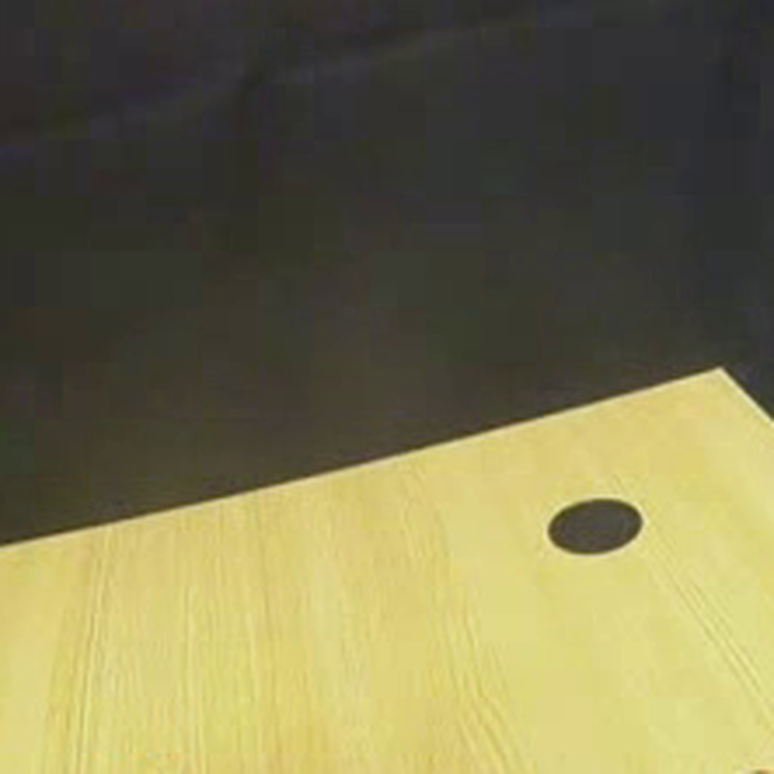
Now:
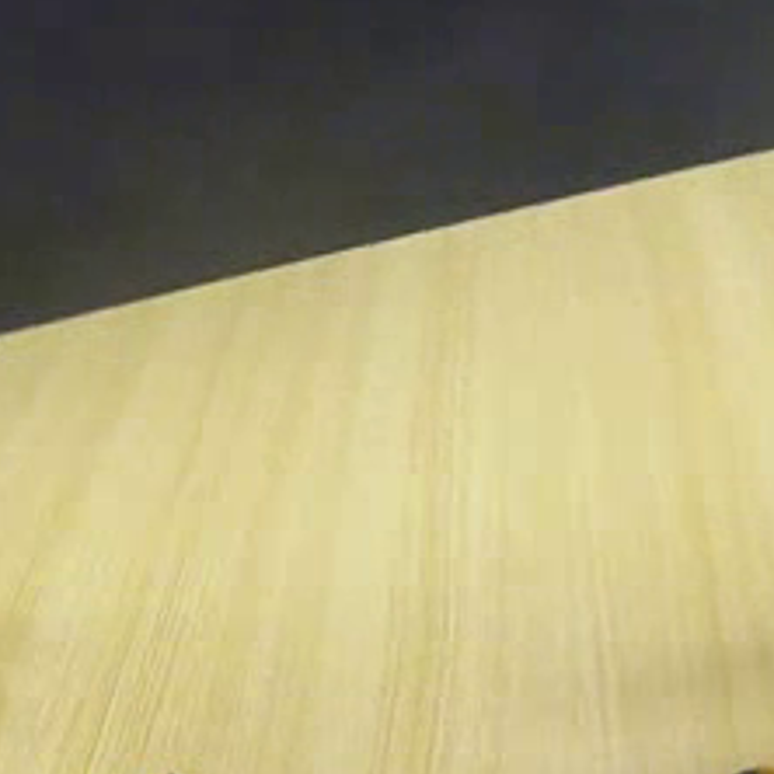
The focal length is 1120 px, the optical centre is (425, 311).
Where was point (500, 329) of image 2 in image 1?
[124, 620]
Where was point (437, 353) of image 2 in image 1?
[70, 641]
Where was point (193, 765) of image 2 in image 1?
out of view
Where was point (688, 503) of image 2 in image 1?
out of view
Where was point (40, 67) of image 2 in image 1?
out of view
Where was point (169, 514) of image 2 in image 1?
out of view
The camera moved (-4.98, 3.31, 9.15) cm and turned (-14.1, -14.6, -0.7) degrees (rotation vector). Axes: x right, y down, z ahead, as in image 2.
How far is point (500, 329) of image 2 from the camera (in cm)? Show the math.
In image 1: (124, 620)
Lens distortion: too large to triangulate
Depth by eye: about 57.5 cm
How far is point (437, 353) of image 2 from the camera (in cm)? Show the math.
In image 1: (70, 641)
Lens distortion: too large to triangulate
Depth by eye: about 57.4 cm
